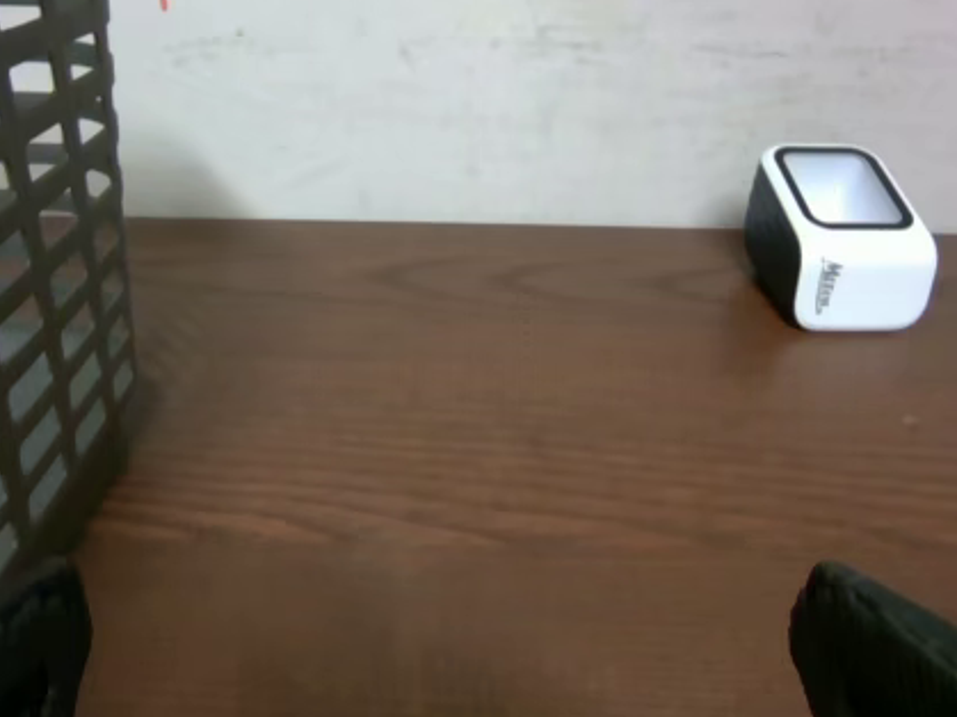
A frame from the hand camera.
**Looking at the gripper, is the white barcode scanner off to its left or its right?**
right

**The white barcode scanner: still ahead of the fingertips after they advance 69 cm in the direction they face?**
no

